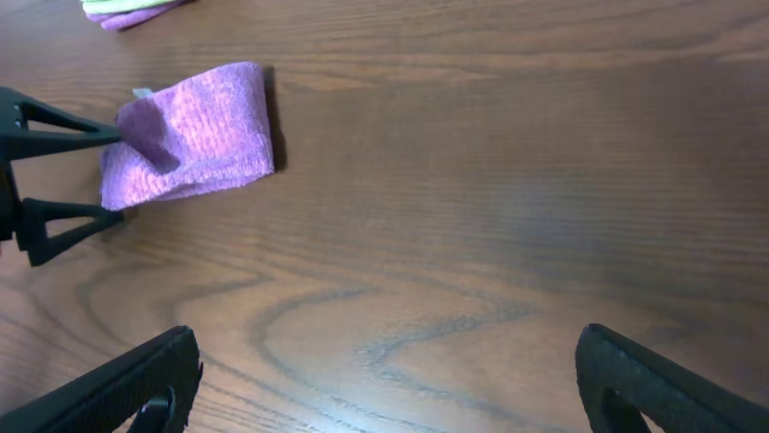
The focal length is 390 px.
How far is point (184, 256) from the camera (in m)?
0.35
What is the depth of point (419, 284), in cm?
27.1
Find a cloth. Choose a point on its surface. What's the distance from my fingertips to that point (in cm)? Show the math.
Where the fingertips would meet: at (380, 358), depth: about 9.5 cm
Cloth: at (194, 149), depth: about 34.9 cm
Forward = object depth - fingertip depth = 34.9 - 9.5 = 25.4 cm
Right of the fingertips: about -16.8 cm
Down from the fingertips: about -9.4 cm
Distance = sqrt(forward^2 + right^2 + down^2) = sqrt(25.4^2 + (-16.8)^2 + (-9.4)^2) = 31.9 cm
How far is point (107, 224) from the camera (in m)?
0.37
